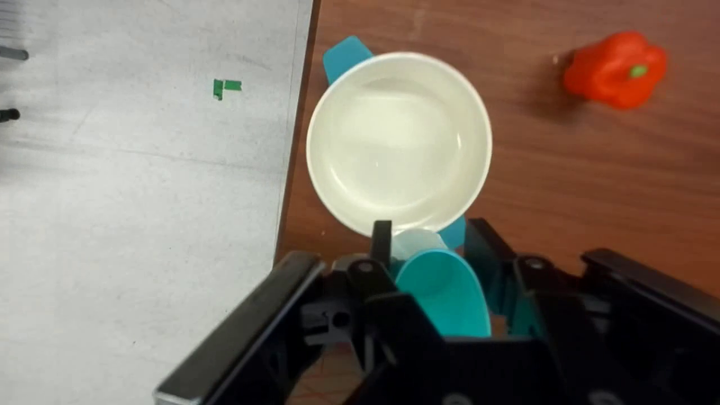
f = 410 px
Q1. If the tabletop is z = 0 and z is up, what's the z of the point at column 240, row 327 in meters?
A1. 0.259

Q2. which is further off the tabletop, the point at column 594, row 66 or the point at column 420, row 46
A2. point at column 594, row 66

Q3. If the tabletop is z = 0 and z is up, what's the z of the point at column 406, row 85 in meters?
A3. 0.022

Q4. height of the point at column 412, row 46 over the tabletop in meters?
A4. 0.000

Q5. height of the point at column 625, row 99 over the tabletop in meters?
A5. 0.053

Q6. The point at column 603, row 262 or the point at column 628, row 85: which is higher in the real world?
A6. point at column 603, row 262

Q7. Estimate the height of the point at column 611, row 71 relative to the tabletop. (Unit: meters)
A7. 0.057

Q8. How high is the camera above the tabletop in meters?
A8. 0.342

